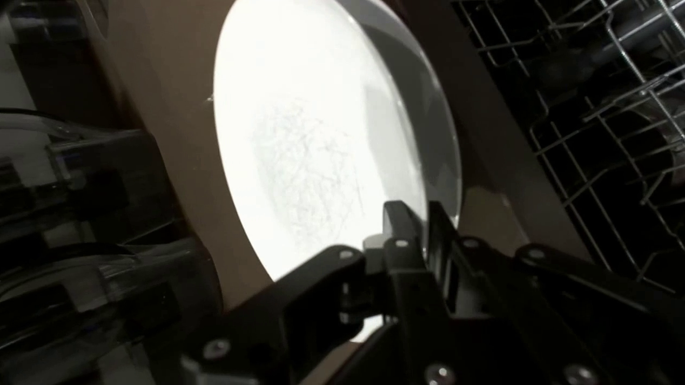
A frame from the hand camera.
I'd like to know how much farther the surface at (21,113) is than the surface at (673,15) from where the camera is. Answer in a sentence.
The distance from the camera to the surface at (21,113) exceeds that to the surface at (673,15) by 5.5 in.

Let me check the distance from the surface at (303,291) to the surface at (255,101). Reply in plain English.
Straight-line distance, the surface at (303,291) to the surface at (255,101): 6.7 in.

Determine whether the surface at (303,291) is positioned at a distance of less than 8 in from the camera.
Yes.

